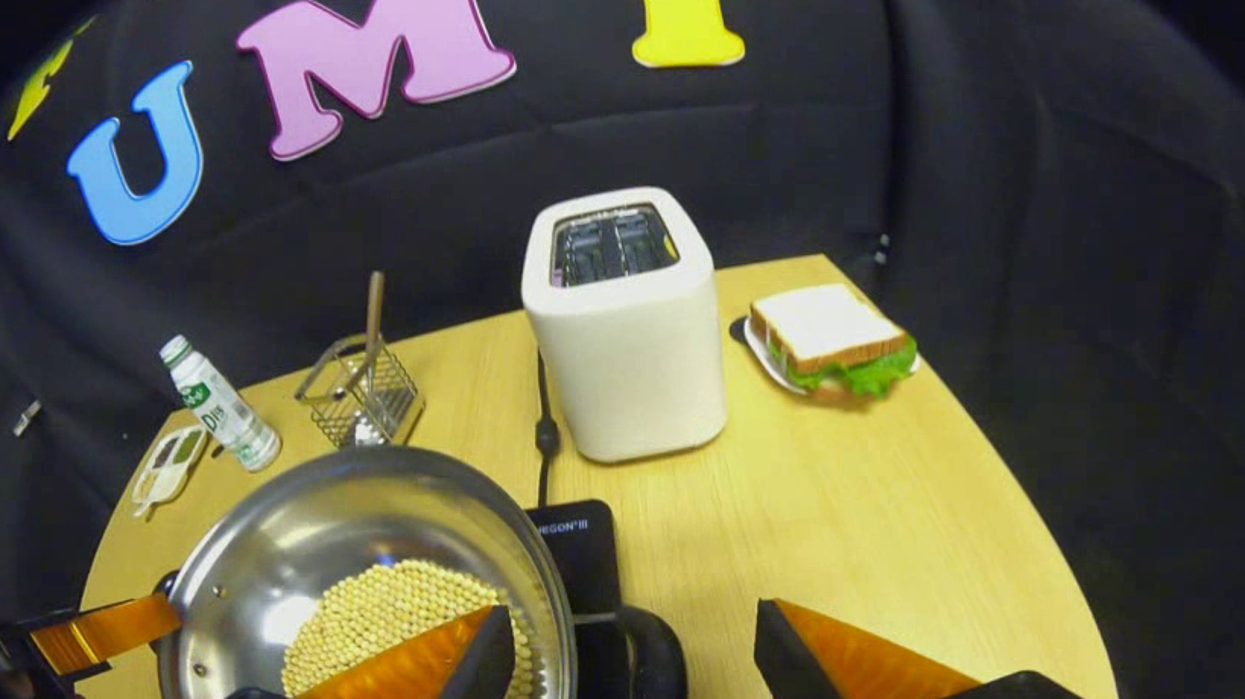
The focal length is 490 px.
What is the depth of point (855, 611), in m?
0.257
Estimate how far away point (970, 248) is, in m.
0.615
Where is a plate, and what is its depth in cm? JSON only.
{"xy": [769, 363], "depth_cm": 42.1}
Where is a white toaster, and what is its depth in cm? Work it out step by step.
Position in the image: (625, 328)
Endpoints: (536, 343), (718, 306)
Apparent size = sqrt((718 - 536)^2 + (343 - 306)^2) = 186 px
Actual size: about 11.7 cm
Depth = focal length * actual size / apparent size = 490 * 11.7 / 186 = 30.8 cm
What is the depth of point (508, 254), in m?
0.705
